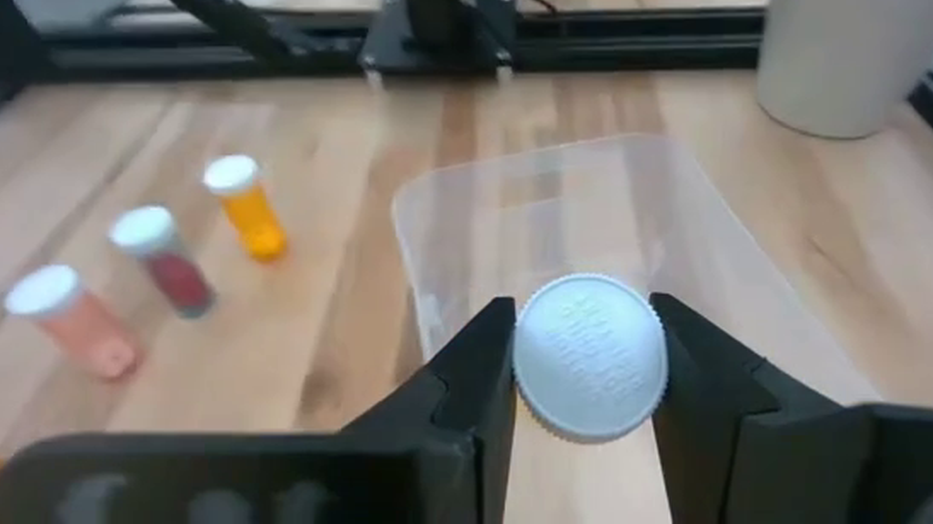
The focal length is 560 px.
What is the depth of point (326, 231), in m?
0.344
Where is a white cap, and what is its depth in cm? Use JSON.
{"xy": [229, 176], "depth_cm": 28.9}
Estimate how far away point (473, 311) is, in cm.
29.9
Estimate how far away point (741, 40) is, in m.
0.463
